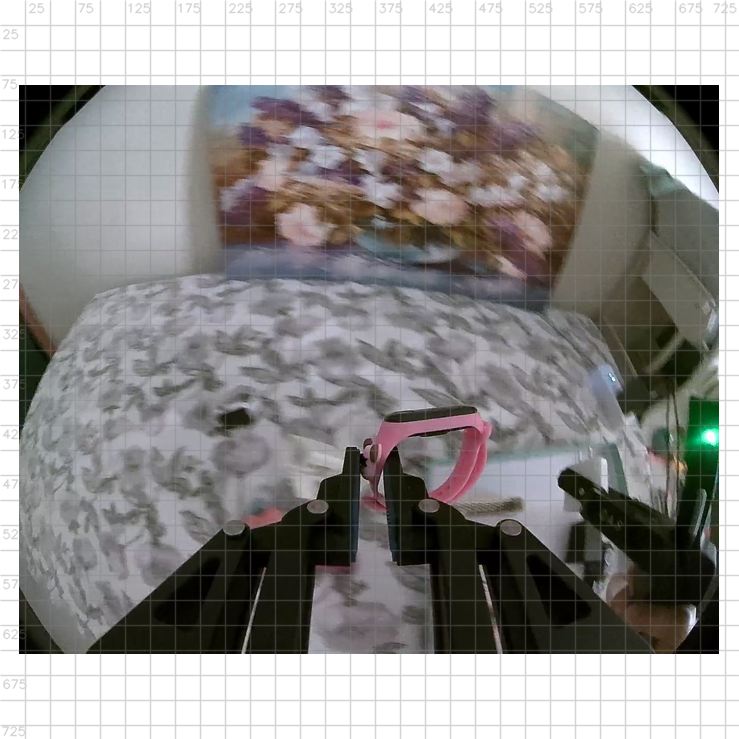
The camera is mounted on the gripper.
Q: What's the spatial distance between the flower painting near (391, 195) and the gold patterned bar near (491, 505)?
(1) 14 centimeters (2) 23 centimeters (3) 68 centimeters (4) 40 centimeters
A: (4) 40 centimeters
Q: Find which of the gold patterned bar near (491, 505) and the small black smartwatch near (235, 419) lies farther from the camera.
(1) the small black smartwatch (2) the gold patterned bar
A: (1) the small black smartwatch
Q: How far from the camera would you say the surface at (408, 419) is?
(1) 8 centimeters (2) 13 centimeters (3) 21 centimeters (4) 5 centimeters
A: (2) 13 centimeters
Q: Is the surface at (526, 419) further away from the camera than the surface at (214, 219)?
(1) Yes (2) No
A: (2) No
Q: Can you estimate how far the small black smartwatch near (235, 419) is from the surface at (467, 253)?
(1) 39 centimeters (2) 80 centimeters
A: (1) 39 centimeters
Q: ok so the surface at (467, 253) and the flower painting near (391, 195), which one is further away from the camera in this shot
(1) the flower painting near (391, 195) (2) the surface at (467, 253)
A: (2) the surface at (467, 253)
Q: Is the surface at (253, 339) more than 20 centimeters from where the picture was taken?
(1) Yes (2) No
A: (1) Yes
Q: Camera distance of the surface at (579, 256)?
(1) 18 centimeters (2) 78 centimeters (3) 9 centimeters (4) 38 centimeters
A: (4) 38 centimeters
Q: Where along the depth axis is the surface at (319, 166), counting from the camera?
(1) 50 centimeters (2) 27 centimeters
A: (2) 27 centimeters
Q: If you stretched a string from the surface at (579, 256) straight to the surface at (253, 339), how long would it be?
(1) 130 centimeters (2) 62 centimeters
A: (2) 62 centimeters
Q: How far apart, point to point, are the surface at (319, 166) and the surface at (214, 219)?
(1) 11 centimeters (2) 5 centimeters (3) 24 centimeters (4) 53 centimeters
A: (3) 24 centimeters
